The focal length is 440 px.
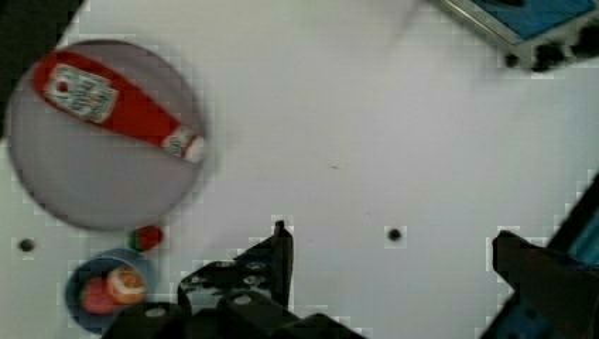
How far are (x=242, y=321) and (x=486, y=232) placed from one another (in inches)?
19.90

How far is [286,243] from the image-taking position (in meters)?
0.142

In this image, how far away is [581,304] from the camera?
0.118 metres

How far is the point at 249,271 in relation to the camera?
123mm

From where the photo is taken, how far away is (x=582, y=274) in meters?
0.122

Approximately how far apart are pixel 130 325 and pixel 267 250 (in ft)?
0.169

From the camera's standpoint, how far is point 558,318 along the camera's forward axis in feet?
0.419

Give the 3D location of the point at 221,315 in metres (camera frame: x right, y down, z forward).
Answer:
(-0.020, 0.035, 0.102)

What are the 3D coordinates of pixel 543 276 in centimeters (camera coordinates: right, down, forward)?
(7.4, 3.5, 13.6)

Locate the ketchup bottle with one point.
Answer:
[116, 106]

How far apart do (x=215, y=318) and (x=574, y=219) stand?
555 mm

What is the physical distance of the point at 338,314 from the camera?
537 mm

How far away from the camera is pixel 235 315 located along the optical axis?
0.096 metres

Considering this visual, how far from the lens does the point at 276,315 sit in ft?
0.314
